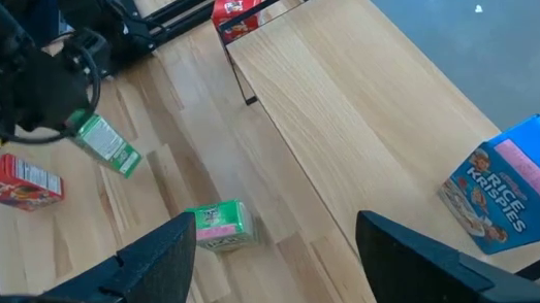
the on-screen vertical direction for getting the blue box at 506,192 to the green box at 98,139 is up
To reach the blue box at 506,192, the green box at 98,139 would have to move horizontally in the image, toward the right.
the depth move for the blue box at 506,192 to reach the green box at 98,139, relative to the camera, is farther
